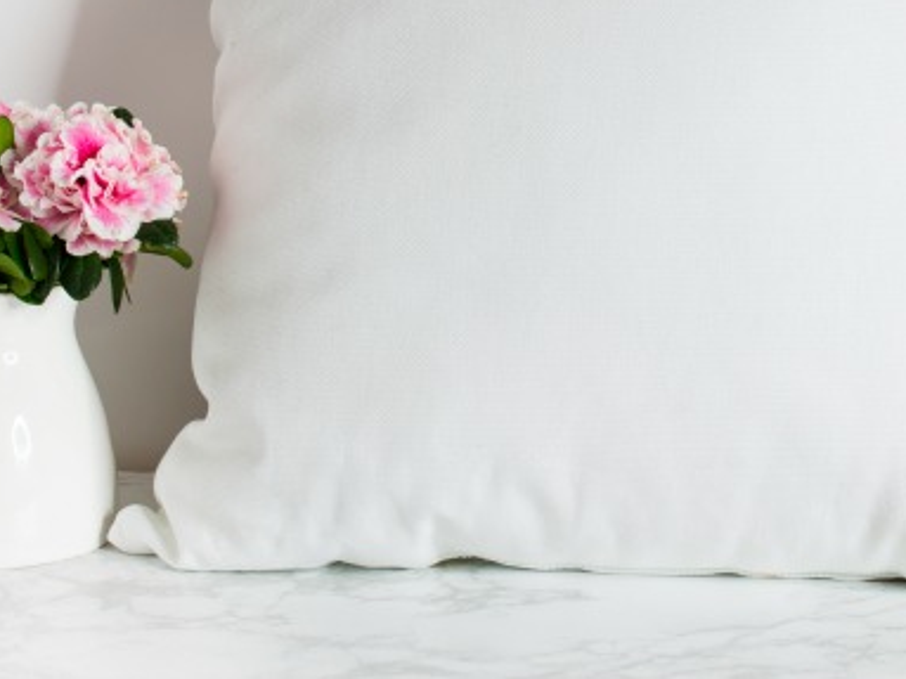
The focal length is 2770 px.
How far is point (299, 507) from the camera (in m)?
1.274
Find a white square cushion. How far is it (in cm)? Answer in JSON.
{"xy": [651, 159], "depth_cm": 125.7}
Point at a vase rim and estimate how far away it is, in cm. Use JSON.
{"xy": [5, 301], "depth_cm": 132.0}
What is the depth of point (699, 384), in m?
1.242
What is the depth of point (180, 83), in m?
1.499
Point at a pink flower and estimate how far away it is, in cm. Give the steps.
Pixel: (98, 180)
Edges: (5, 171), (185, 195)
Size in the image = sqrt((185 - 5)^2 + (195 - 171)^2) = 182 px
Physical size: about 8.5 cm
Distance from the camera = focal length * physical size / size in the image = 2770 * 8.5 / 182 = 129.4 cm
